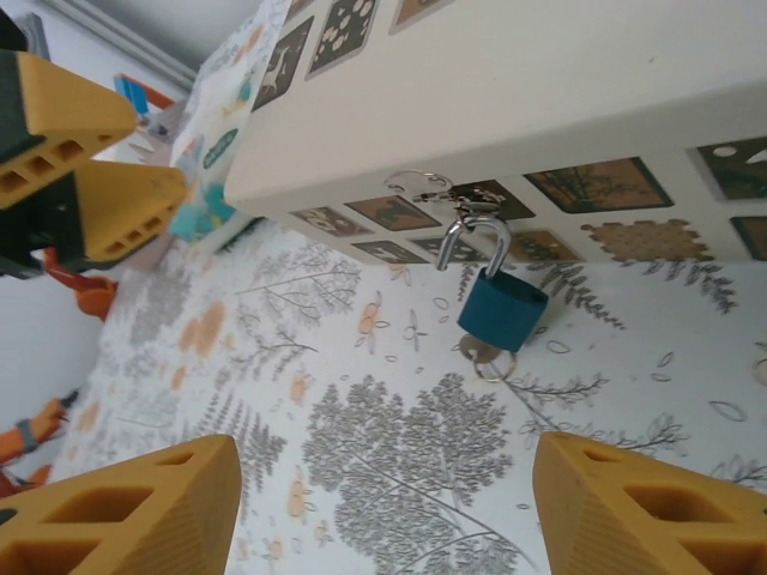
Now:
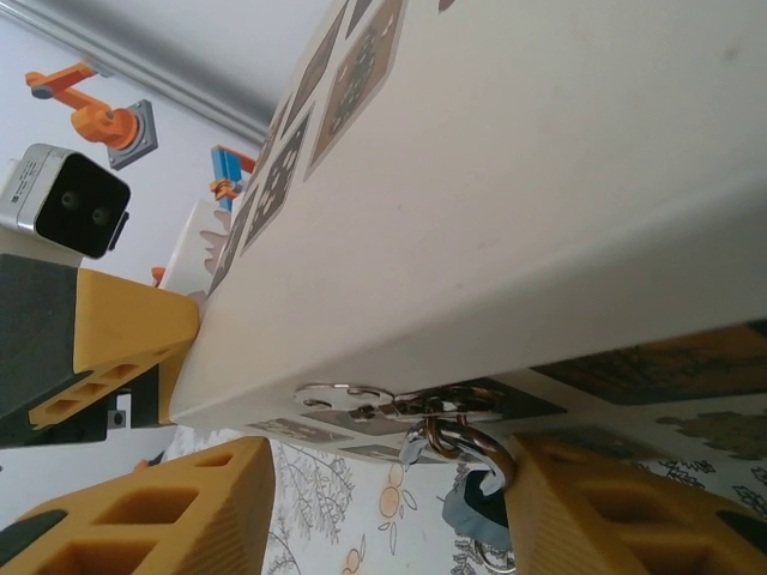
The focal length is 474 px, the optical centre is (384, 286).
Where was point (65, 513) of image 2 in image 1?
on the gripper
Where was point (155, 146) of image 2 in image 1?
hidden
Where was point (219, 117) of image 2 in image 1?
[122, 43]
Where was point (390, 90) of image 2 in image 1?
out of view
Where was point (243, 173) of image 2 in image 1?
[151, 106]
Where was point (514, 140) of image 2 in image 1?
out of view
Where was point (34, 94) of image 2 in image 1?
out of view
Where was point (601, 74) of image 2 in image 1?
out of view
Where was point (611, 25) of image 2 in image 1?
out of view
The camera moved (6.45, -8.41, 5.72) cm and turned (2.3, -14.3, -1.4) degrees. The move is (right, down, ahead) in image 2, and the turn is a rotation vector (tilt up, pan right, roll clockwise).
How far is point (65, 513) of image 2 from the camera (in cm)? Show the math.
Same point in image 1: it moves with the camera, so can't triangulate
Depth ≈ 6.4 cm
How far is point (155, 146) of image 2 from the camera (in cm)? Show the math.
Same point in image 1: hidden, so can't triangulate
Depth ≈ 75.5 cm
